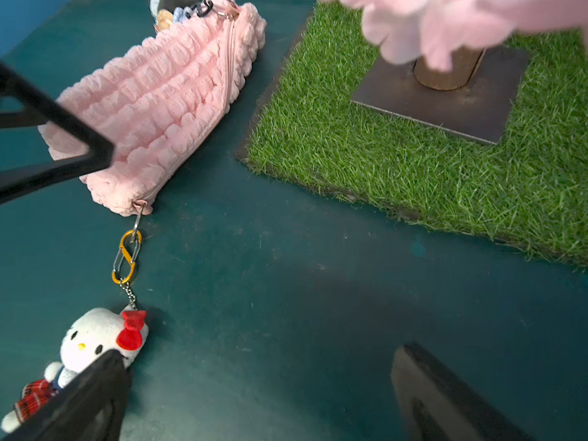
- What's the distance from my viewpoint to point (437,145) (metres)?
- About 0.297 metres.
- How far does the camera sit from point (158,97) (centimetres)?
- About 28.8 centimetres.
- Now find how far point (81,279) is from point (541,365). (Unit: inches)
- About 14.9 inches.
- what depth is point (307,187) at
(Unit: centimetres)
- About 28.8 centimetres.
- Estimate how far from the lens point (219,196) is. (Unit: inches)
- About 11.5 inches.
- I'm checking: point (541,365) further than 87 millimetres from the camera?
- Yes.
